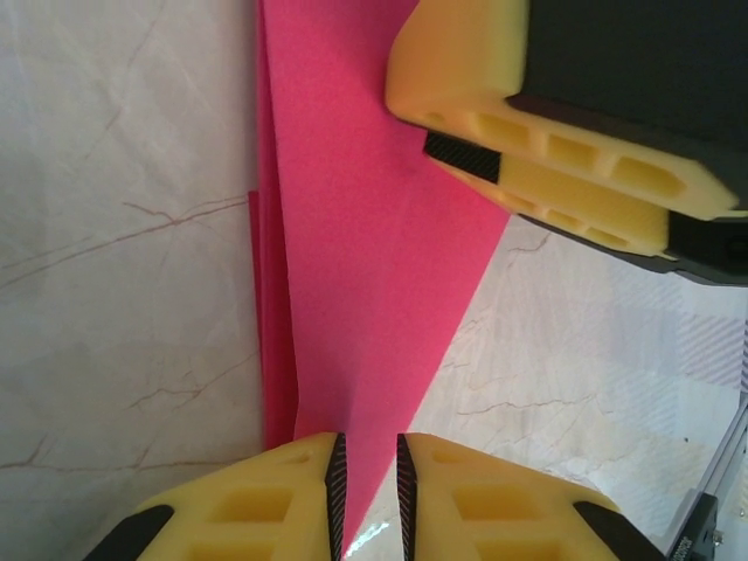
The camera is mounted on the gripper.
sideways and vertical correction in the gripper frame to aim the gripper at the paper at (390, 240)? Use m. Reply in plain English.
Shift 0.005 m right and 0.035 m up.
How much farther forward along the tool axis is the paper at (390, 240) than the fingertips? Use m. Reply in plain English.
Roughly 0.031 m.
